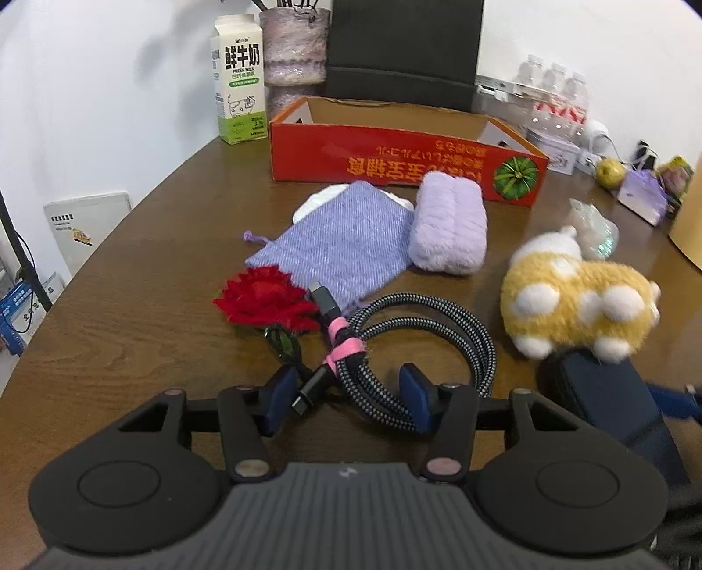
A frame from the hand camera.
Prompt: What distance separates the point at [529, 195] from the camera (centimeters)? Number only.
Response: 34.8

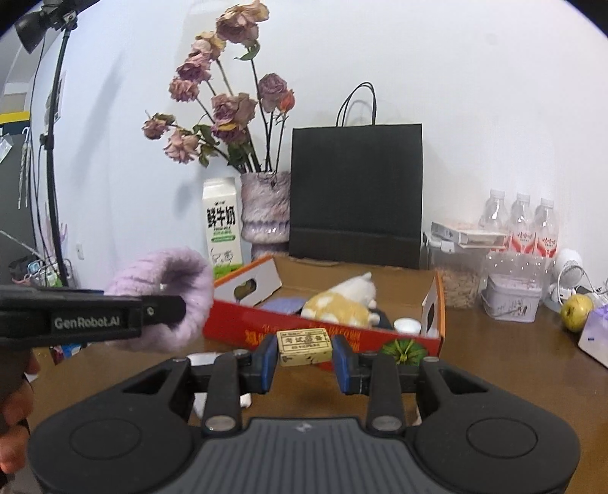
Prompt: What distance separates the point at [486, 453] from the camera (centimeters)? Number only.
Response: 3.9

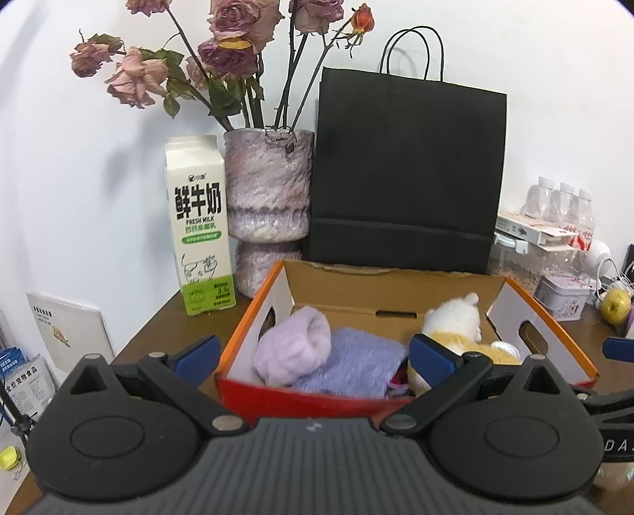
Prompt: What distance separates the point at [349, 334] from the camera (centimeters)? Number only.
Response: 31.9

